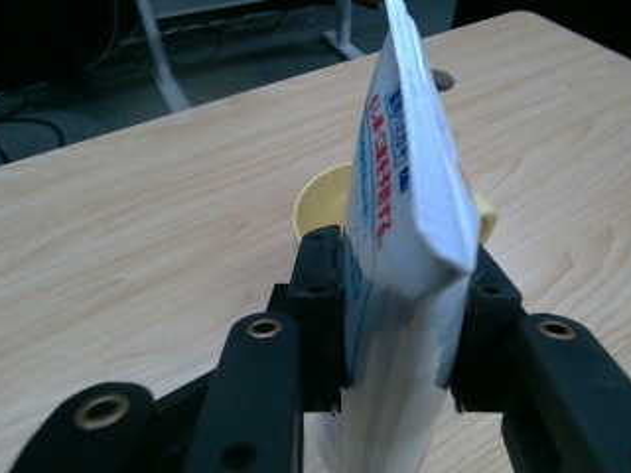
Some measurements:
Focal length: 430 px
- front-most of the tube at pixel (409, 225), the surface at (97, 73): The tube at pixel (409, 225).
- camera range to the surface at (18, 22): 1301 mm.
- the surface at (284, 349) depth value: 68 mm.
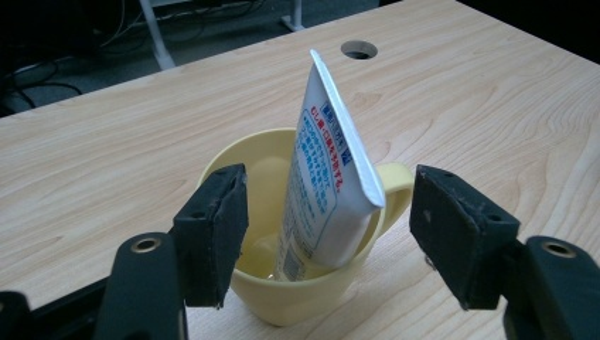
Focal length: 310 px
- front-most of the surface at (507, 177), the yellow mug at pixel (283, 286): The yellow mug at pixel (283, 286).
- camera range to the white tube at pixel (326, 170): 96 mm.
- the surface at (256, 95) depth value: 345 mm.
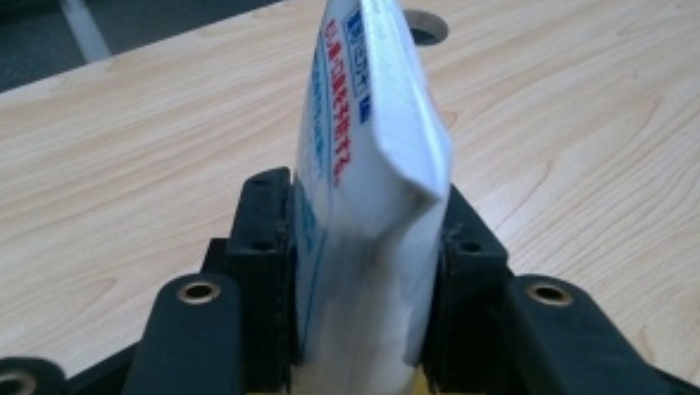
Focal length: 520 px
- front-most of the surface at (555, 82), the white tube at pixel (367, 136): The white tube at pixel (367, 136).
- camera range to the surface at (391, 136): 67 mm.
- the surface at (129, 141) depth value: 302 mm.
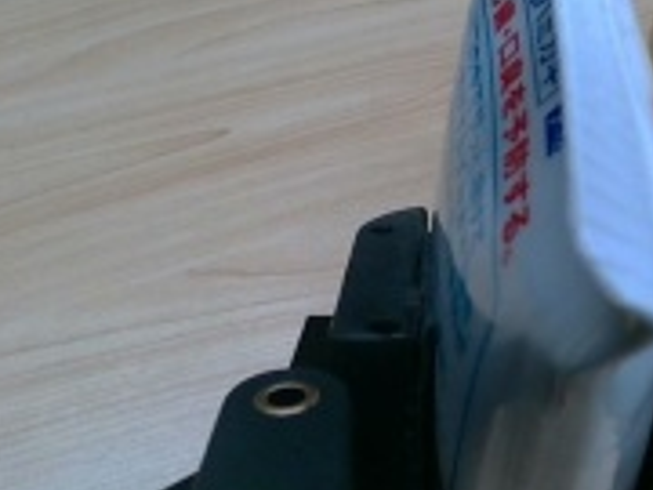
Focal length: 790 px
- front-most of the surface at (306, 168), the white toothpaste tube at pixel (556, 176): The white toothpaste tube at pixel (556, 176).
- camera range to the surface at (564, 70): 69 mm.
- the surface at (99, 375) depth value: 235 mm.
